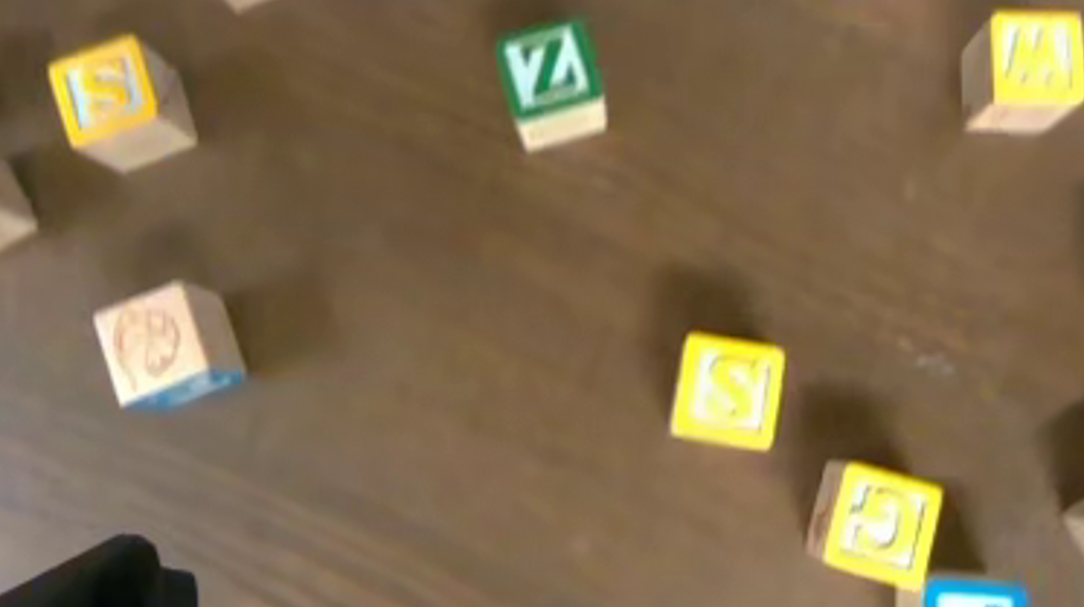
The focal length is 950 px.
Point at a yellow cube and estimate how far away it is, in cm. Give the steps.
Position in the image: (730, 384)
Edge pixels: (677, 383), (780, 401)
Size in pixels = √((780 - 677)² + (401 - 383)²) = 105 px
Physical size ≈ 3.2 cm
Distance = focal length · physical size / size in pixels = 950 · 3.2 / 105 = 29.0 cm
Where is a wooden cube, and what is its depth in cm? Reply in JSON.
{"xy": [167, 341], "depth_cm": 29.1}
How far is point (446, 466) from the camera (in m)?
0.313
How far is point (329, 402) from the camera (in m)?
0.317
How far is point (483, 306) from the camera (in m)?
0.323
